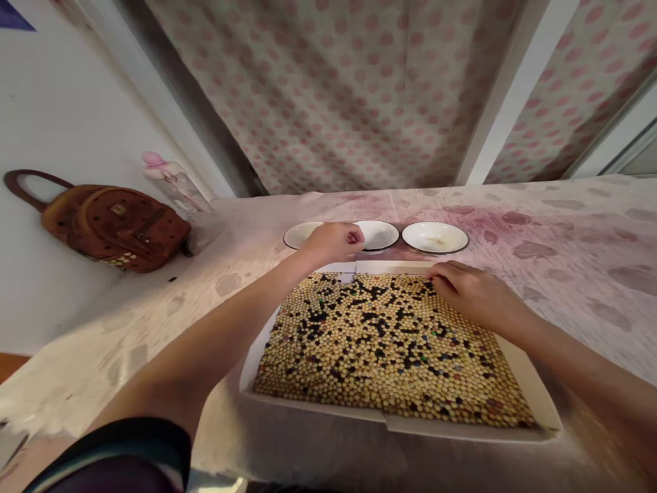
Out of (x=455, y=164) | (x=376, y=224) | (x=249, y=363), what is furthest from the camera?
(x=455, y=164)

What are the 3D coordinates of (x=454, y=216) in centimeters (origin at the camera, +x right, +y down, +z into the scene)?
(29.1, -9.3, 49.4)

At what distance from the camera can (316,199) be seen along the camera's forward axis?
2.085ft

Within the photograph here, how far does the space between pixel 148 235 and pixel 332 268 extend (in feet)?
1.256

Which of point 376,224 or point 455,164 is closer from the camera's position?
point 376,224

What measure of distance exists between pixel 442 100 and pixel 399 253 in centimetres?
50.6

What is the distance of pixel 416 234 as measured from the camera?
42.8 cm

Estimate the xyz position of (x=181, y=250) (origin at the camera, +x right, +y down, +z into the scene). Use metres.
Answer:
(-0.344, 0.012, 0.495)

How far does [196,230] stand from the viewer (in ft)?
1.876

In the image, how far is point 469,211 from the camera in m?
0.502

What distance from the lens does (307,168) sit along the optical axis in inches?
28.50

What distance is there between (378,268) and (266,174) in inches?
25.30

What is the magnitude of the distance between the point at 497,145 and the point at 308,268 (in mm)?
597

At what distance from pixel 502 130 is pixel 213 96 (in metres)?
0.720

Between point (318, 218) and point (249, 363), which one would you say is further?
point (318, 218)

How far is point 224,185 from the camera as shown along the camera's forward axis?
71.7cm

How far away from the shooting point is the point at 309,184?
78.6cm

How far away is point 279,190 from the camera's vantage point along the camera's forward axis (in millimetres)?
838

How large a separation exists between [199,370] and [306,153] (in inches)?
28.82

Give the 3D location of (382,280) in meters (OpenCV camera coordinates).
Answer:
(0.092, 0.076, 0.364)

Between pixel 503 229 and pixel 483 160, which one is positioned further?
pixel 483 160

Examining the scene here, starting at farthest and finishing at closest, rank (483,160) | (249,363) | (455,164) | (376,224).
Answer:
1. (455,164)
2. (483,160)
3. (376,224)
4. (249,363)

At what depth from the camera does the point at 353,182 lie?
0.777m
